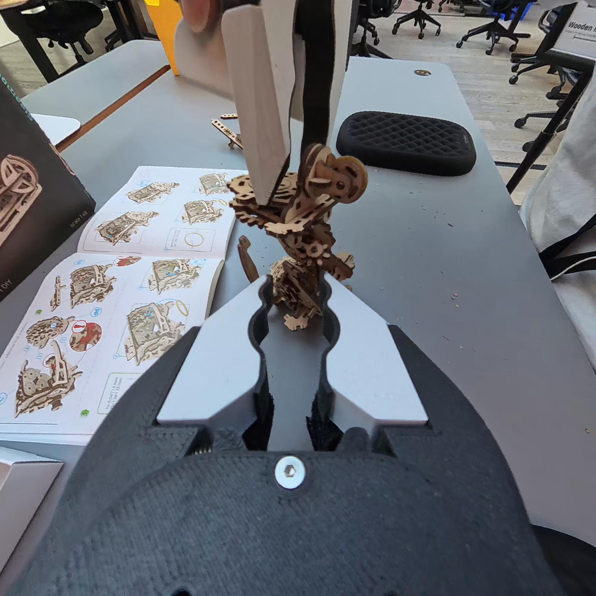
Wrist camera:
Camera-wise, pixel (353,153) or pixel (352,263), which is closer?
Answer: pixel (352,263)
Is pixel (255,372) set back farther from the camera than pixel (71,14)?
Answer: no
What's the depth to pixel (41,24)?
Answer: 172.0 cm
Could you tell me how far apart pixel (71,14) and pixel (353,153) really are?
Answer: 290.9 cm
